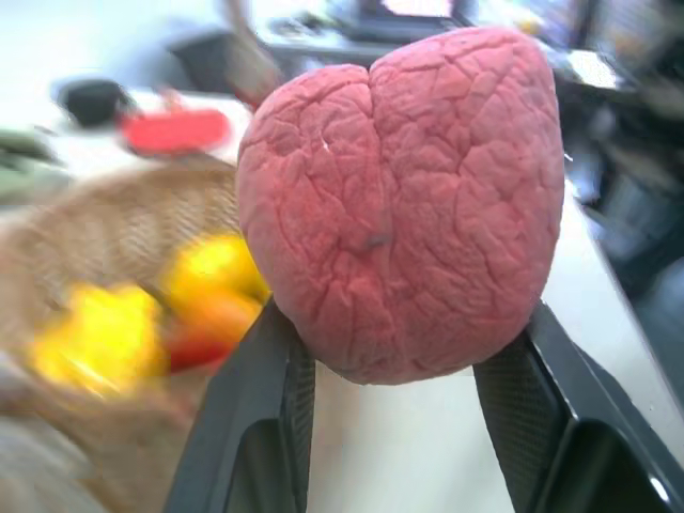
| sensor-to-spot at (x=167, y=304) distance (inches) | 11.6 |
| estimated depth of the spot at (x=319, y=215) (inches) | 2.5 |
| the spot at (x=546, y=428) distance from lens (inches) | 2.4 |
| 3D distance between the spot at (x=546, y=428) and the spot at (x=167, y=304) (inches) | 11.0 |
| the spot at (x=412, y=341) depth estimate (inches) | 2.5 |
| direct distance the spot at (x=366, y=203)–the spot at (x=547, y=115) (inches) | 1.2 |
